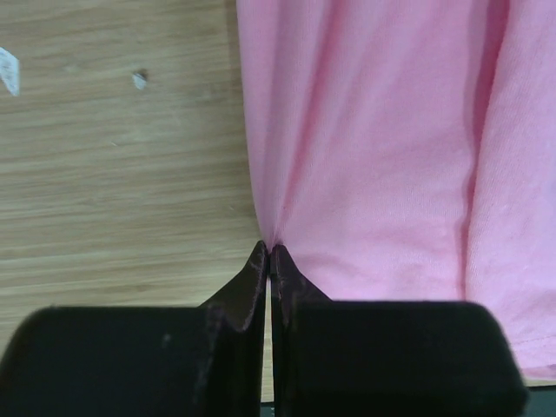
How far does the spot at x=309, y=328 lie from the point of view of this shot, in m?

About 0.04 m from the camera.

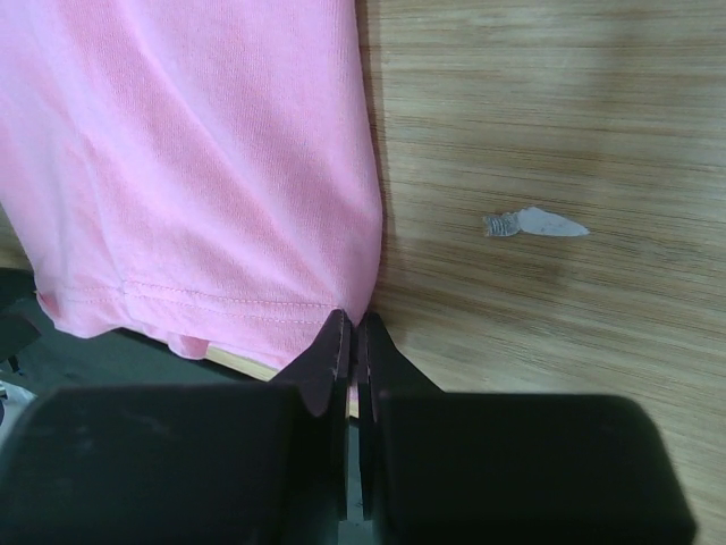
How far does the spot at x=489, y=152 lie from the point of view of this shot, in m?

About 0.11 m from the camera.

